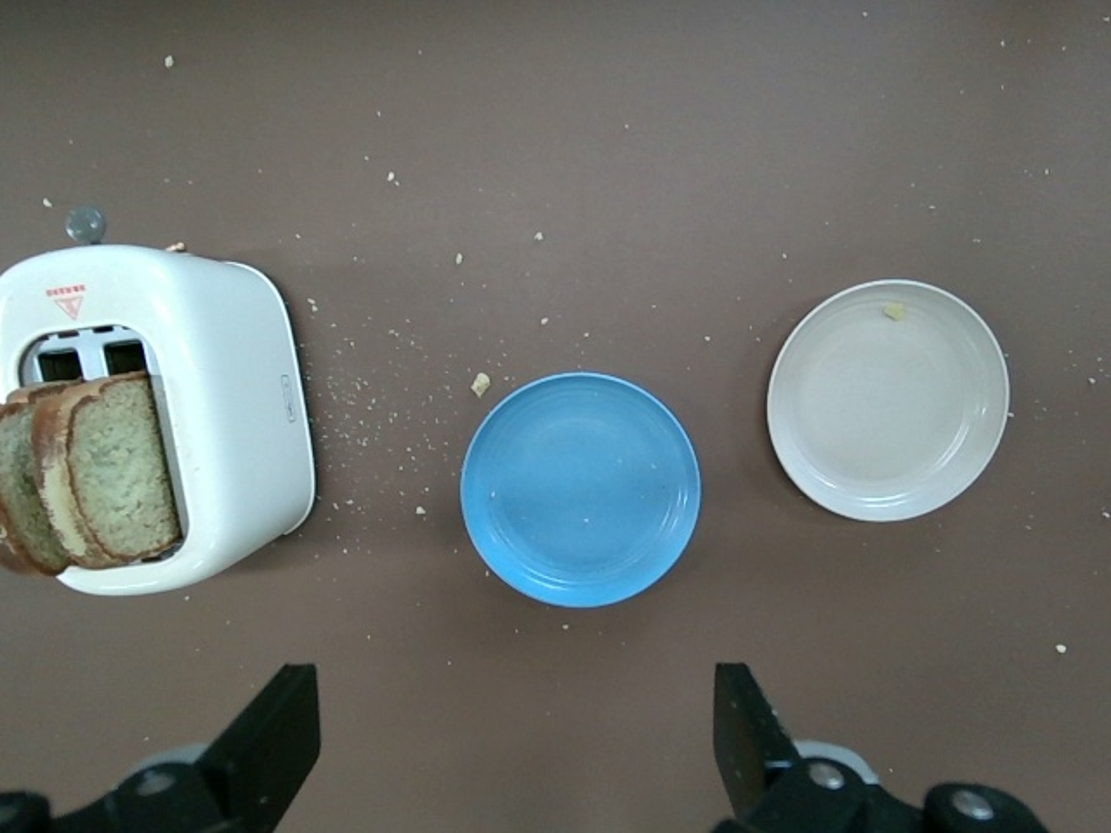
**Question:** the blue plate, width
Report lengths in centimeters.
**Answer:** 19.6

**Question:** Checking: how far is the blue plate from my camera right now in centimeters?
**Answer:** 57.1

